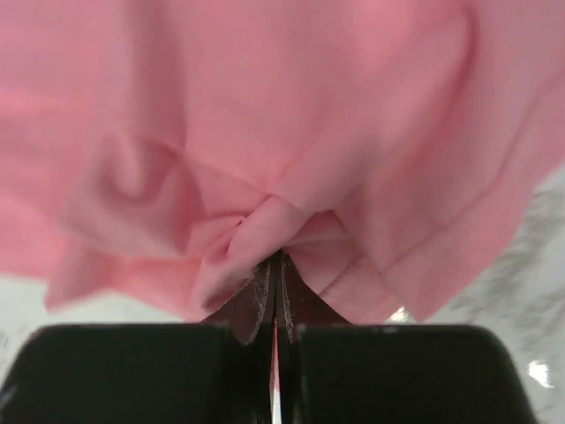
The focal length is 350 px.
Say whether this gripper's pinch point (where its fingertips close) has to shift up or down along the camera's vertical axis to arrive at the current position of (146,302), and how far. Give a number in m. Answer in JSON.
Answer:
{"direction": "down", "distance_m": 0.020}

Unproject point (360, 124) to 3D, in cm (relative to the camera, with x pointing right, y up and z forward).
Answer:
(2.9, 3.2, 12.4)

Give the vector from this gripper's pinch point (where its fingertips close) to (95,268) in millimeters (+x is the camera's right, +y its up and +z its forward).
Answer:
(-81, -4, 5)

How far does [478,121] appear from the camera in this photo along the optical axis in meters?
0.116

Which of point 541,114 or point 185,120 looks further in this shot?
point 185,120

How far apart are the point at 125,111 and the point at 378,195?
4.14 inches

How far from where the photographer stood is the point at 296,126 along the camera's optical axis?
0.437 feet

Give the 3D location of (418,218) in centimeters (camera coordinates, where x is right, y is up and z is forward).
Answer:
(5.3, -0.2, 13.3)

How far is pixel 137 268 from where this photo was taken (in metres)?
0.154

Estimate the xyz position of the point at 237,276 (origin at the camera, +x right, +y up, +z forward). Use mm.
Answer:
(-18, -27, 145)

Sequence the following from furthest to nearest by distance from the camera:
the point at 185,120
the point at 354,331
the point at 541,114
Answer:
1. the point at 185,120
2. the point at 541,114
3. the point at 354,331

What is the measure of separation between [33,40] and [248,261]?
0.400ft

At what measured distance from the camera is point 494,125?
11.5cm

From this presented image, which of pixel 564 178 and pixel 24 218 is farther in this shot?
pixel 24 218

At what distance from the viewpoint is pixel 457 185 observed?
12.4cm

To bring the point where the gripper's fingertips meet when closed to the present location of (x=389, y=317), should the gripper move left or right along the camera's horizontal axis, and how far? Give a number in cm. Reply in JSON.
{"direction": "right", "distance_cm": 4.9}

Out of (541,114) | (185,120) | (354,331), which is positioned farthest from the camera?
(185,120)

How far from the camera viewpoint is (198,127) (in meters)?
0.138

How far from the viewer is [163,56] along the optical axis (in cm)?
13.2

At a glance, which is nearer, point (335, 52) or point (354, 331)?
point (354, 331)

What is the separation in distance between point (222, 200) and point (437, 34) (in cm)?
9.8

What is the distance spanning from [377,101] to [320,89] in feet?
0.070

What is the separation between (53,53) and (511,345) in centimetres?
22.6

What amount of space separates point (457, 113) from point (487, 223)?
0.042 metres

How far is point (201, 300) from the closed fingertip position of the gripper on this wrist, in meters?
0.037

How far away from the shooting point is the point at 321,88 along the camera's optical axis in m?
0.128

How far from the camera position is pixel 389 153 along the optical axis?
0.417 feet
